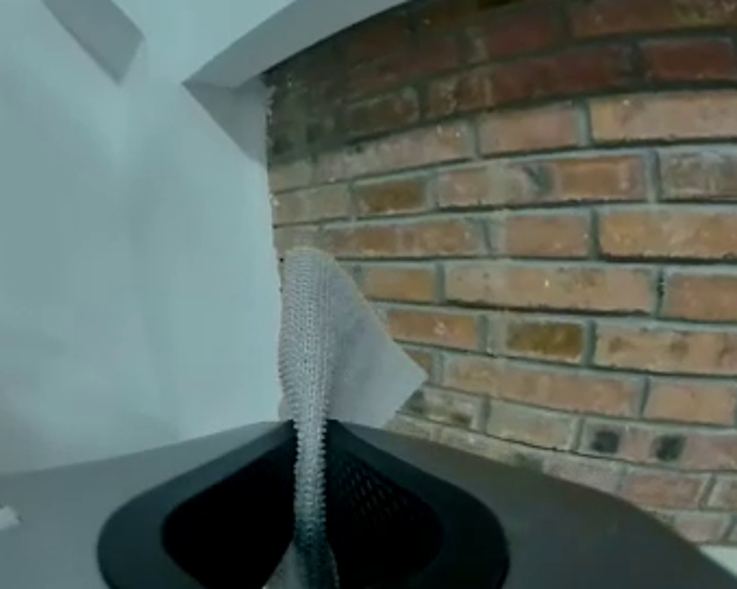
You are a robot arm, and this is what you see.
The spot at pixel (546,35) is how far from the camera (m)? Around 0.280m.
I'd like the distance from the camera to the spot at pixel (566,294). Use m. Around 0.342m.
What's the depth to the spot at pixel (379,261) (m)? Around 0.461m.
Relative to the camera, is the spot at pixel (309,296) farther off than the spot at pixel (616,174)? Nope.
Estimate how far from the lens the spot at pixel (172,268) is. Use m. Around 0.435m.
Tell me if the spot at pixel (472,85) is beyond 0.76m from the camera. Nope.
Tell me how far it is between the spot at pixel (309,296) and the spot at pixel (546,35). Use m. Around 0.395m.
